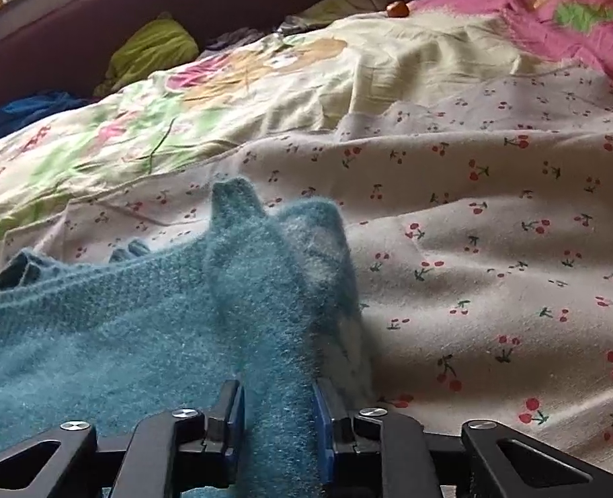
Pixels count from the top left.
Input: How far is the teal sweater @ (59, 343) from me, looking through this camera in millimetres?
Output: Roughly 265 mm
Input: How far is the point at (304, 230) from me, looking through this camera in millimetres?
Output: Roughly 259 mm
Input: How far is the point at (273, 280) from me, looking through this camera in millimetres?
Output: Roughly 208 mm
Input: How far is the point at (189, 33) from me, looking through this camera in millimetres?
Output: Roughly 1715 mm
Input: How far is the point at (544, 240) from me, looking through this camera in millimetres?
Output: Roughly 271 mm
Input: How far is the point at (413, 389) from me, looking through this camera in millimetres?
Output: Roughly 219 mm
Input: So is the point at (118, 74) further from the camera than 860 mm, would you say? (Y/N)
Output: Y
